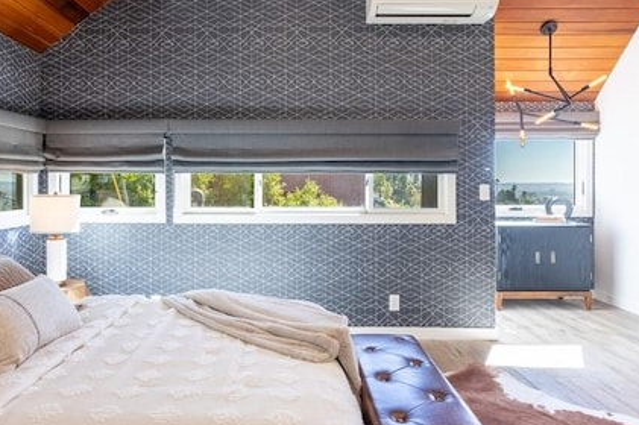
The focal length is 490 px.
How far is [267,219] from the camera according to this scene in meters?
3.76

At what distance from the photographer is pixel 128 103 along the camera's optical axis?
360 centimetres

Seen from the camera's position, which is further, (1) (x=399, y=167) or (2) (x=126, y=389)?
(1) (x=399, y=167)

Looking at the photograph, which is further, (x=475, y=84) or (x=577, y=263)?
(x=577, y=263)

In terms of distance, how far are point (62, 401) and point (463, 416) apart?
1351mm

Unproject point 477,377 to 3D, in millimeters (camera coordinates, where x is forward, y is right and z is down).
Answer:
(3132, 952, 994)

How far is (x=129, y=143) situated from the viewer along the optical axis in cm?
354

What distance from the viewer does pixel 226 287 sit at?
374 centimetres

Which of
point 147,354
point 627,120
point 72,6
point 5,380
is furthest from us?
point 627,120

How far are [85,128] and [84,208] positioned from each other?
0.69m

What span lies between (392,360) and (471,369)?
3.88 feet

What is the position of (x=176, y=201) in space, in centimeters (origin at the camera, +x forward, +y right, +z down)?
(375, -112, -9)

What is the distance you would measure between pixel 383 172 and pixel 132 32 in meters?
2.18

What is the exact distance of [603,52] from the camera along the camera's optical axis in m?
4.57

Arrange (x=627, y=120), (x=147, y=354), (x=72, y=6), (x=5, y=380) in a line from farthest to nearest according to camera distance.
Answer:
(x=627, y=120), (x=72, y=6), (x=147, y=354), (x=5, y=380)

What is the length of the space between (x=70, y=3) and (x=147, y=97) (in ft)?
2.70

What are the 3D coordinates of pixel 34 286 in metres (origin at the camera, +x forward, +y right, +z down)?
(2.11, -1.26, 0.32)

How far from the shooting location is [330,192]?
3.91 m

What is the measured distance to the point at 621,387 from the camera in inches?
121

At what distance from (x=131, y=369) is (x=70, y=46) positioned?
2.83m

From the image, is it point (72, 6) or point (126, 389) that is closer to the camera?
point (126, 389)

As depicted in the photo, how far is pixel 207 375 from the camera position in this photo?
177cm

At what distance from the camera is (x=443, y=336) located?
3.78m
